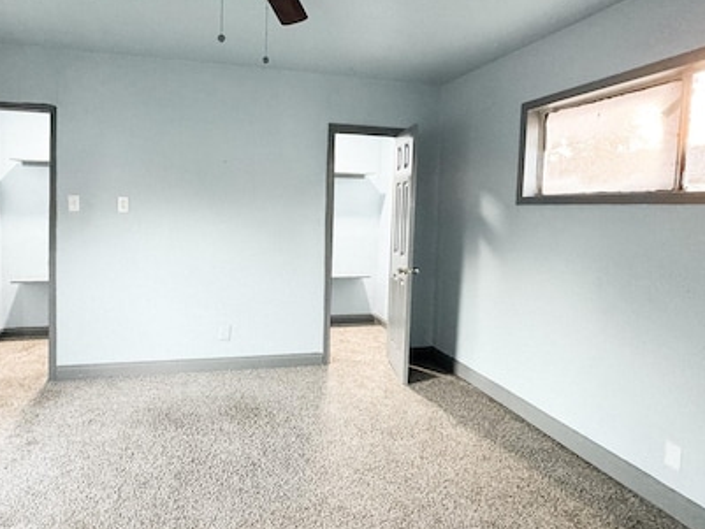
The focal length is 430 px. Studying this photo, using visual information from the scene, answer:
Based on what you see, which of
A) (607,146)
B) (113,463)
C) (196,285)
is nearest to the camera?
(113,463)

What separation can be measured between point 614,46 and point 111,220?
11.1 ft

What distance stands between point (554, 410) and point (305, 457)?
156cm

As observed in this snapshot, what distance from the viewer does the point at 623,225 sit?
7.99 feet

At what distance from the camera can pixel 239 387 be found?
10.6 ft

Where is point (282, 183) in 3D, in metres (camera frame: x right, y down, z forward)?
(-0.61, -0.68, 3.49)

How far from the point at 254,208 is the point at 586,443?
8.67 ft

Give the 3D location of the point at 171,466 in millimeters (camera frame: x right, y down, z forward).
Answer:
(-956, 1033, 2233)

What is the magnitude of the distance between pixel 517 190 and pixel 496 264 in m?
0.57

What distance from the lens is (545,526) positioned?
6.88 feet

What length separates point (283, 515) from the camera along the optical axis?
1.97 m

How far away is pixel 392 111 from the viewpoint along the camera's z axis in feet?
12.3

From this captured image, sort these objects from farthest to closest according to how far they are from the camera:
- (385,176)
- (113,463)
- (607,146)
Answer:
1. (385,176)
2. (607,146)
3. (113,463)

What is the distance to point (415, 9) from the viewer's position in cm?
237

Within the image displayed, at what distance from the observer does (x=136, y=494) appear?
200 cm

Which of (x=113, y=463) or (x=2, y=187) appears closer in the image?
(x=113, y=463)

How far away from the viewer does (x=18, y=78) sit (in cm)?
272

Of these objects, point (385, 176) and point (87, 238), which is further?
point (385, 176)

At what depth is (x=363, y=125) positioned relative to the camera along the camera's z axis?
365cm

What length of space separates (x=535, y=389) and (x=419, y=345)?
126cm

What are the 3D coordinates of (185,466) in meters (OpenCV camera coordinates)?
(-0.89, 1.03, 2.24)

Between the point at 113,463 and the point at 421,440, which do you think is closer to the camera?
the point at 113,463

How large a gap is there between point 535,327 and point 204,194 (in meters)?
2.54
